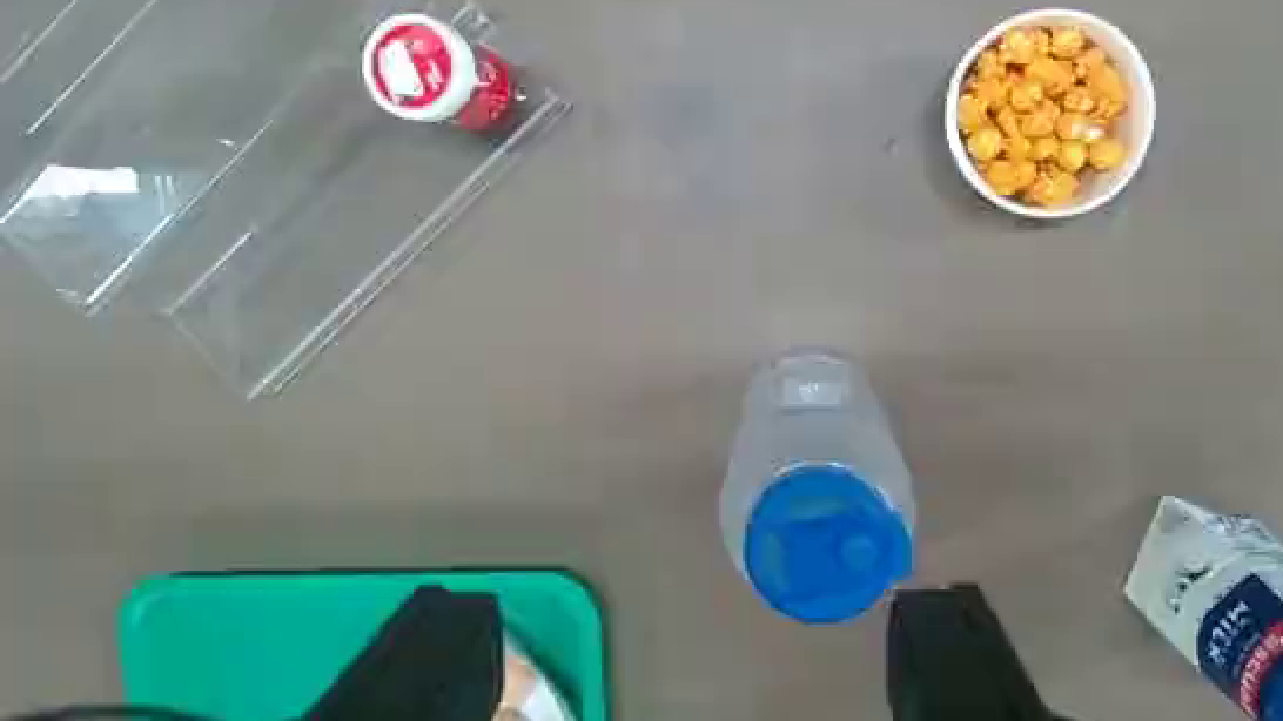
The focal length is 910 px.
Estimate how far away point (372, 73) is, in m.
0.479
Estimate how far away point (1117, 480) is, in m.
0.604
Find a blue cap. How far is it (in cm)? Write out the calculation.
Pixel: (828, 543)
Endpoints: (762, 595), (879, 494)
Apparent size = sqrt((879 - 762)^2 + (595 - 494)^2) = 155 px
Physical size ≈ 6.2 cm
Depth = focal length * physical size / apparent size = 910 * 6.2 / 155 = 36.4 cm
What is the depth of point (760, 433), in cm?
44.4
